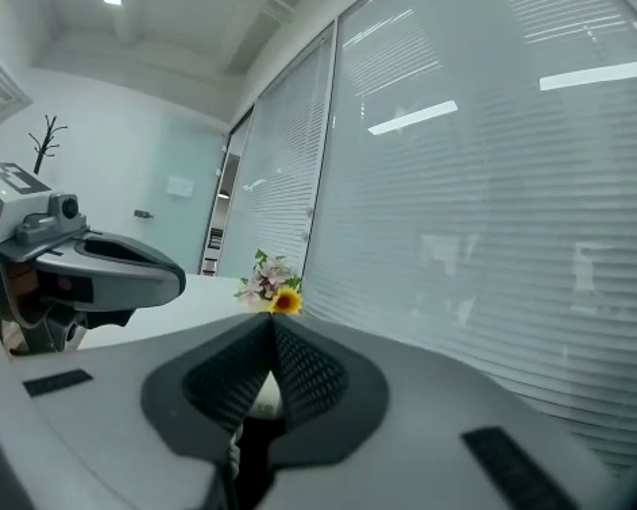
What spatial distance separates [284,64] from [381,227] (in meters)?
1.573

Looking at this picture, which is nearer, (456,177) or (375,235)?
(456,177)

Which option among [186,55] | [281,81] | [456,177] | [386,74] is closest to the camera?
[456,177]

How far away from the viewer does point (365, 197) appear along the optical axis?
24.01 inches

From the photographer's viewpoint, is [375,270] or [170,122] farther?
[170,122]

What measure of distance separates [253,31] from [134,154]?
2.157 m

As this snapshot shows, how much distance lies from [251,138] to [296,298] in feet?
5.030

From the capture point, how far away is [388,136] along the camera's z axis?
54.8 centimetres

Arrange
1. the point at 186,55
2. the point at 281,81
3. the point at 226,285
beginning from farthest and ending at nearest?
the point at 186,55 → the point at 281,81 → the point at 226,285

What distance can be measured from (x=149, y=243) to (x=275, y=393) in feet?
7.965

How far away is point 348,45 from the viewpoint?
0.669 metres

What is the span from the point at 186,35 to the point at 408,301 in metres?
3.510

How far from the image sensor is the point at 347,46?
2.211ft

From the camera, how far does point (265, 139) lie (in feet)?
4.131

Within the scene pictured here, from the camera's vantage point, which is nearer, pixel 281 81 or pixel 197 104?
pixel 281 81

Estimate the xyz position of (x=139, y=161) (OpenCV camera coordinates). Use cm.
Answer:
(-199.8, -99.2, 156.1)

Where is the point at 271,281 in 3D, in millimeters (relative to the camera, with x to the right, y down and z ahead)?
(-122, 72, 536)

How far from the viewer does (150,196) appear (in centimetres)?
172.6

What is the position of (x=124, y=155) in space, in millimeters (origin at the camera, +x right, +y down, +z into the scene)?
(-2135, -1027, 1432)

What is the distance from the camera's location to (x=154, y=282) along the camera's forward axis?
10.5 centimetres

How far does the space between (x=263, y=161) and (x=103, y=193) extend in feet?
6.402

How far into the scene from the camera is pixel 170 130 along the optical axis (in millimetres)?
1713

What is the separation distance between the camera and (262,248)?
3.438ft
